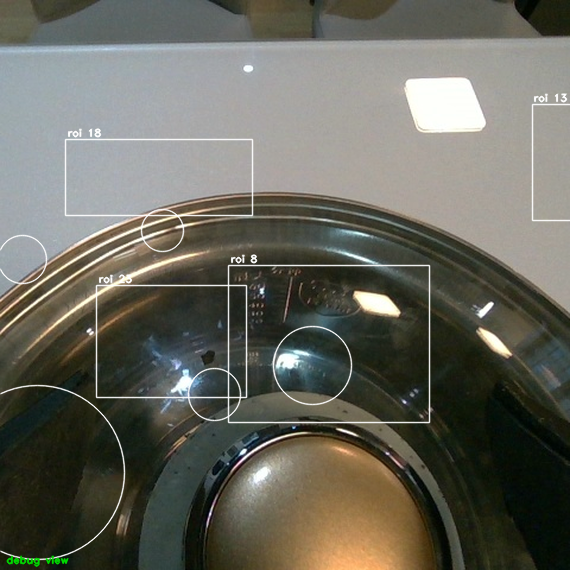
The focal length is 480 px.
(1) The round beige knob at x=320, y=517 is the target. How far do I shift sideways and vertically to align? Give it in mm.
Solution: Right by 4 mm, down by 4 mm.
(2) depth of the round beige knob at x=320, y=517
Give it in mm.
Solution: 80 mm.
